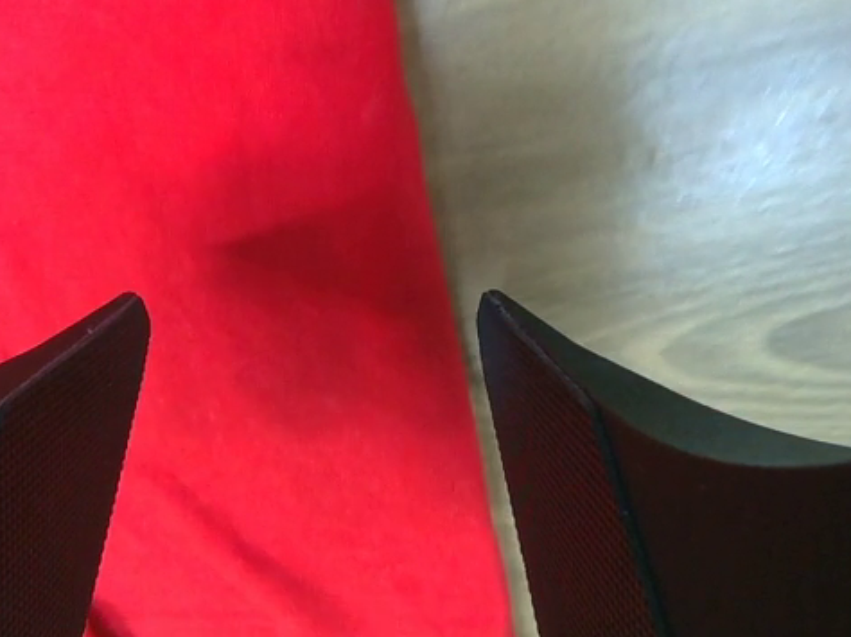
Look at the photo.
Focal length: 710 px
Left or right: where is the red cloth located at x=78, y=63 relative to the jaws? Looks like left.
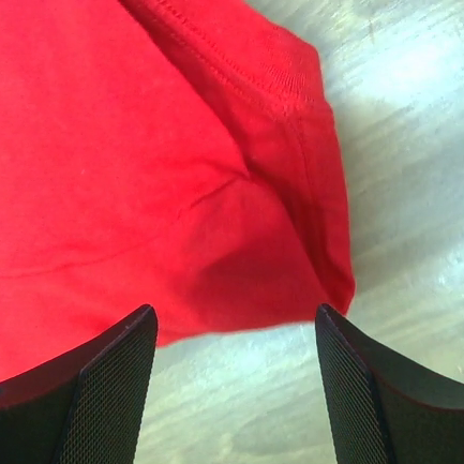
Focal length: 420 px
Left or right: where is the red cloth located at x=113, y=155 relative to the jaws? Looks like left.
